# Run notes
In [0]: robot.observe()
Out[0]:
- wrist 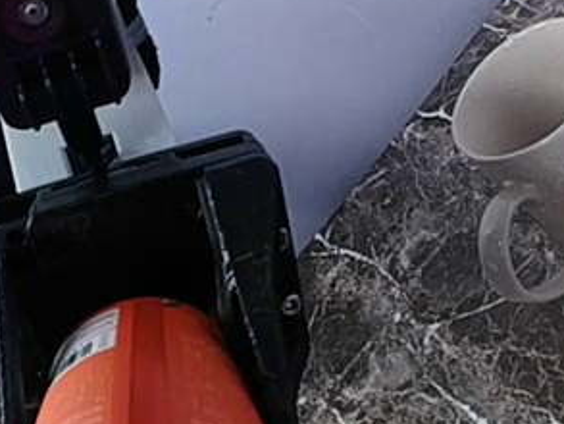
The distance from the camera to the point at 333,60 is 66.6 cm.
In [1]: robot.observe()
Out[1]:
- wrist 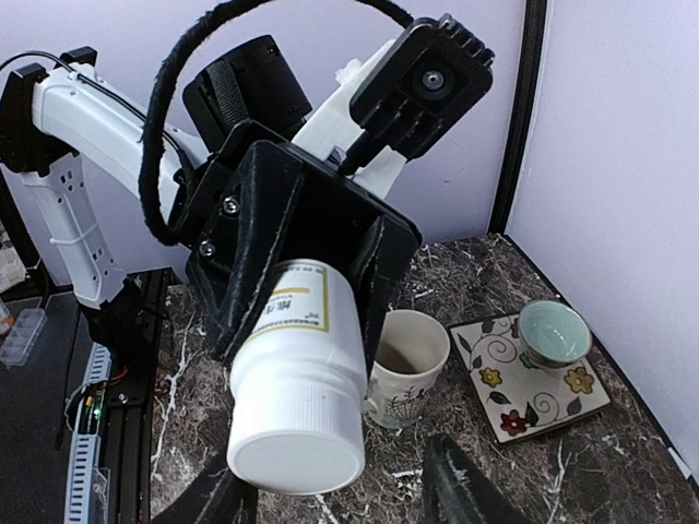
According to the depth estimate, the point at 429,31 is 10.4 cm from the camera.
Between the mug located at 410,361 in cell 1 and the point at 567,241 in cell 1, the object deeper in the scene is the point at 567,241 in cell 1.
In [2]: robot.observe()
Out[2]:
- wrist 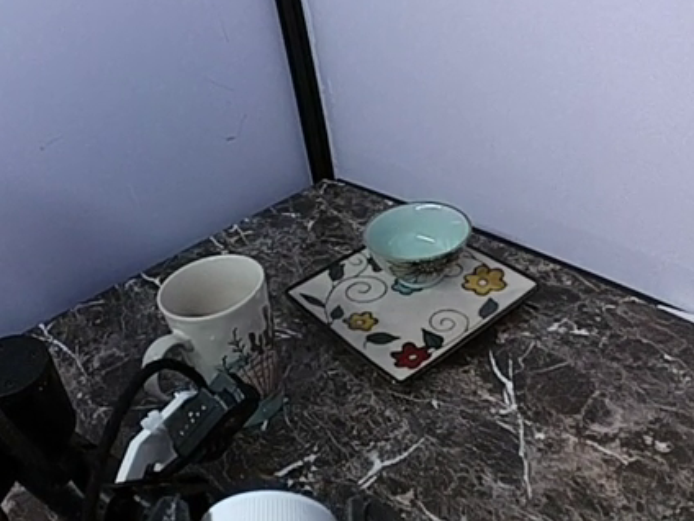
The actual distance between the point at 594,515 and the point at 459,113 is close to 50.0 cm.
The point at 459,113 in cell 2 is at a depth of 69.6 cm.
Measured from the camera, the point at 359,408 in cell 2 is 50.1 cm away.
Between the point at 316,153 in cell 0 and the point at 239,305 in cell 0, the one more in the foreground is the point at 239,305 in cell 0.
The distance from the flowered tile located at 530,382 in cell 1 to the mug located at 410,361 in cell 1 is 20.3 cm.
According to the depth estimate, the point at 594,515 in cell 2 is 37.0 cm from the camera.
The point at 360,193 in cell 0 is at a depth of 64.8 cm.
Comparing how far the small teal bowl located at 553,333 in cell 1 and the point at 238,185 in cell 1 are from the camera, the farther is the small teal bowl located at 553,333 in cell 1.
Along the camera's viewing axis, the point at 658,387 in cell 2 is 45.9 cm out.
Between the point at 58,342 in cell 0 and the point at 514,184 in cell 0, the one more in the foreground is the point at 58,342 in cell 0.
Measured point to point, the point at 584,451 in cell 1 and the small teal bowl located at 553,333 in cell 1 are 18.5 cm apart.
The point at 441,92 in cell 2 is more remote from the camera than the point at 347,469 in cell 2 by 25.7 cm.
